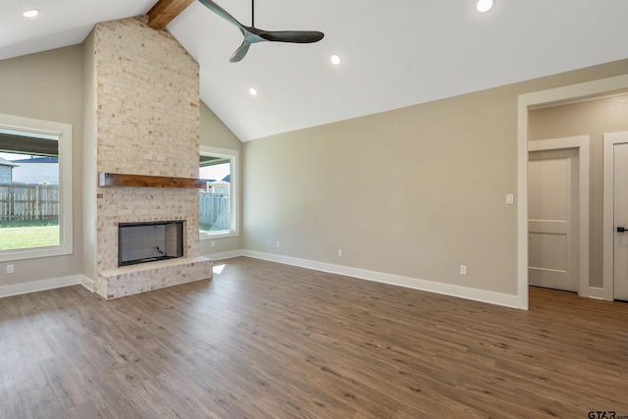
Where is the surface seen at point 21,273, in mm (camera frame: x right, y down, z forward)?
(-4006, 872, 4234)

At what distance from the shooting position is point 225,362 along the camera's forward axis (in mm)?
2455

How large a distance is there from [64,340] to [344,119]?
4584 mm

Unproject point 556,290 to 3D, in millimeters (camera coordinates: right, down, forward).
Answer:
(3520, 1181, 4488)

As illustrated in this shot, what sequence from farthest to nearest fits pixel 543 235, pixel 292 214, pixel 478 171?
pixel 292 214 → pixel 543 235 → pixel 478 171

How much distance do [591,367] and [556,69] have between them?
295 centimetres

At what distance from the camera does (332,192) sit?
18.0 ft

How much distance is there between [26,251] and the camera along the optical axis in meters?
4.28

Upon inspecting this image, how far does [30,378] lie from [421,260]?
13.9ft

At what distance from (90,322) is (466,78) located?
5.12 metres

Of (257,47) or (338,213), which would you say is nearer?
(257,47)

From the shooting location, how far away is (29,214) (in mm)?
4395

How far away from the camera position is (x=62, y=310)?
11.9 ft

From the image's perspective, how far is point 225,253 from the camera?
6.79 metres

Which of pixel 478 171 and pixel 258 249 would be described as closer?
pixel 478 171

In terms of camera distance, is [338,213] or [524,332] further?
[338,213]

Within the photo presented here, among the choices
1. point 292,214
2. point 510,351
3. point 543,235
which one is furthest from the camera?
point 292,214

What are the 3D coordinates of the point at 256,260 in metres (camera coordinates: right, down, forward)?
(-1.21, 1.08, 6.54)

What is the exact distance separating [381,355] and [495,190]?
2546mm

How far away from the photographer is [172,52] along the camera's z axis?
4965 mm

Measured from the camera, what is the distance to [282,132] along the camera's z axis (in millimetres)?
6258

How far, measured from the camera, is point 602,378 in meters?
2.23

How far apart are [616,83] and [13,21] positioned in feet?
20.1
